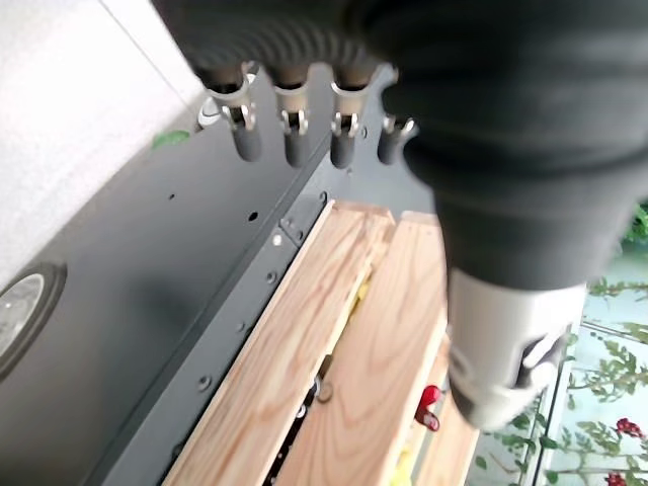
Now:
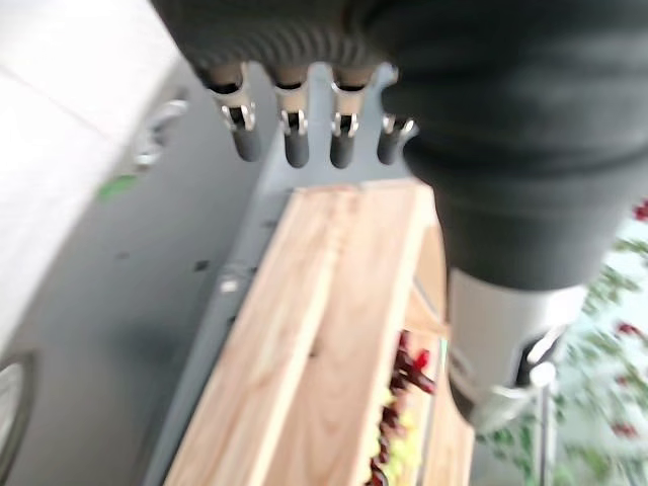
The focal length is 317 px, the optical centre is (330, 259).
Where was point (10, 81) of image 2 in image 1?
[104, 16]
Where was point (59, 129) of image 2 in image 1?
[135, 72]
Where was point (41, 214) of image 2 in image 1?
[97, 145]
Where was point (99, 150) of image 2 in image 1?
[165, 102]
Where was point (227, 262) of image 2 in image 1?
[280, 217]
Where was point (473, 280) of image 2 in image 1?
on the gripper
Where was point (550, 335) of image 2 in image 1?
on the gripper
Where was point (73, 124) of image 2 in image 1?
[149, 71]
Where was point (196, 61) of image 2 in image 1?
on the gripper
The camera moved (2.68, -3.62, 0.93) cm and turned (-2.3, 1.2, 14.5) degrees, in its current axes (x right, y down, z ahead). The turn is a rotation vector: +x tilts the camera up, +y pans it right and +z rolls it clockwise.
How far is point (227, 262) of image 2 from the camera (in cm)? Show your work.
In image 1: (280, 217)
Lens distortion: small
With the camera's turn undone = (280, 217) rotated by (2.3, -1.2, -14.5) degrees = (262, 219)
Parallax in y = 219 − 262 = -43 px
Pixels from centre = 219 − 259 = -40 px
Depth = (focal length × move down − pixels from centre × move ahead) / parallax = (317 × (-3.62) − (-40) × 0.93) / (-43) = (-1147.54 − (-37.2)) / (-43) = -1110.34 / (-43) = 25.8 cm
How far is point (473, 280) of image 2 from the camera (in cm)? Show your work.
In image 1: it moves with the camera, so can't triangulate
Estimated depth ≈ 6.8 cm
